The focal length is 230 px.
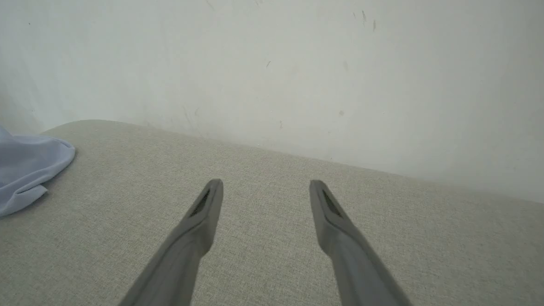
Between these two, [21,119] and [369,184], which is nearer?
[369,184]

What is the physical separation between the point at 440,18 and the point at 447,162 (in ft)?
0.84

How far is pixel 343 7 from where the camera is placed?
0.36 m

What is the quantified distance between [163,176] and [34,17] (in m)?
0.74

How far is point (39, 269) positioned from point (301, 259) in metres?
0.26

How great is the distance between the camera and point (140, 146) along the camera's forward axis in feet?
1.35

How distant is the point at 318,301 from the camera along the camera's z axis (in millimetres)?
190

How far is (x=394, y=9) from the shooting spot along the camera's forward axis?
1.120 feet

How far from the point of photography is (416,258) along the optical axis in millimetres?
227

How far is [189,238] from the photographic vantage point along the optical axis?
7.6 cm

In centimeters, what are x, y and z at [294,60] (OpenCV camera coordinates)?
(4.3, -17.3, 43.2)

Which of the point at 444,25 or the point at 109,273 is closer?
the point at 109,273

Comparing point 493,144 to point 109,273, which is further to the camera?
point 493,144

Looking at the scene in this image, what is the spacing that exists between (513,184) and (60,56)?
117.5 cm

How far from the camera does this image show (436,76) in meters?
0.37

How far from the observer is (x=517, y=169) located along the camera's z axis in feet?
1.30

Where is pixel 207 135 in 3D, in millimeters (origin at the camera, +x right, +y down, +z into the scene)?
(-175, -48, 615)
